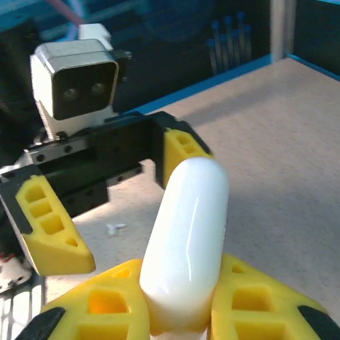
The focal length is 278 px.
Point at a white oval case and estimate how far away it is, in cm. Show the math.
Pixel: (188, 227)
Edges: (151, 235), (222, 251)
Apparent size = √((222 − 151)² + (251 − 235)²) = 73 px
Actual size ≈ 2.1 cm
Depth = focal length × actual size / apparent size = 278 × 2.1 / 73 = 8.0 cm
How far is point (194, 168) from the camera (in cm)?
9.3
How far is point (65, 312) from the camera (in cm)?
6.0
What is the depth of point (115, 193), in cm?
53.8
